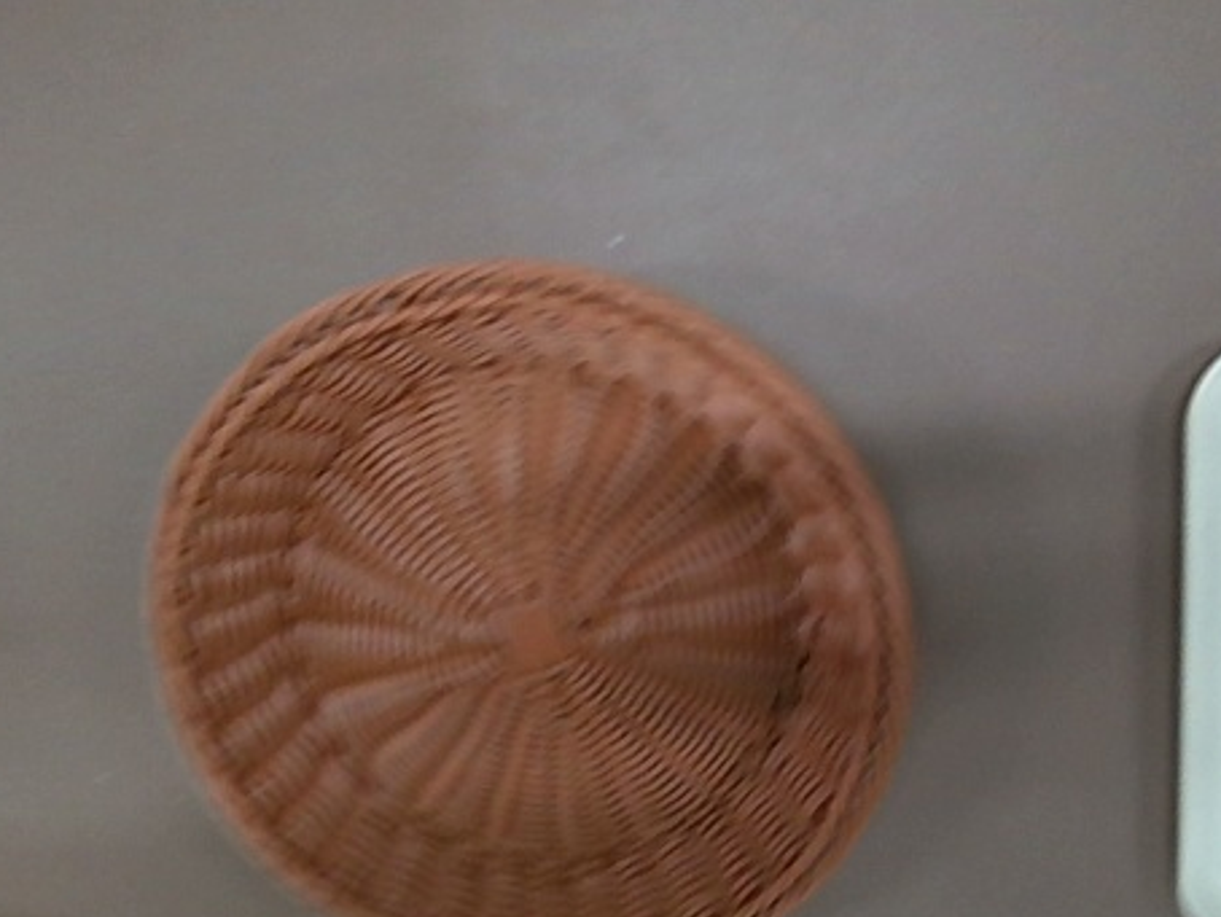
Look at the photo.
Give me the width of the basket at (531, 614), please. The width across the basket at (531, 614) works out to 28.7 centimeters.
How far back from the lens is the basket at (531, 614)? In this image, the depth of the basket at (531, 614) is roughly 43.5 centimeters.
